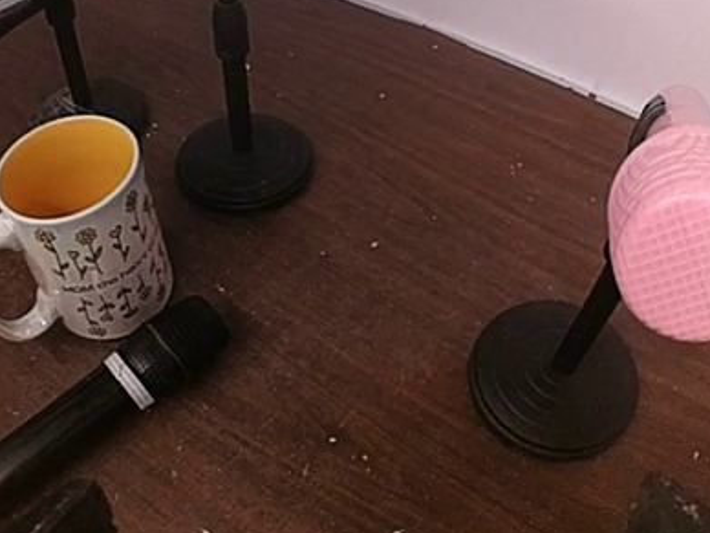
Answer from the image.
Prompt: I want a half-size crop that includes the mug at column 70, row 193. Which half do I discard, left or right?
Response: right

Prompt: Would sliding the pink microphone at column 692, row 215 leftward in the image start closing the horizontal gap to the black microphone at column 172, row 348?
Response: yes

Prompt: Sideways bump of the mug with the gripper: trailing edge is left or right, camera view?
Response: right

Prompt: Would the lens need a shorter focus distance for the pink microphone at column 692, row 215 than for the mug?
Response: yes

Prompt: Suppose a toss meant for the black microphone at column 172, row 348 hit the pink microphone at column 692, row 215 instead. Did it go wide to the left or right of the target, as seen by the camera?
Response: right

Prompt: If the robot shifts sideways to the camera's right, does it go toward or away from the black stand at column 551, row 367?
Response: toward

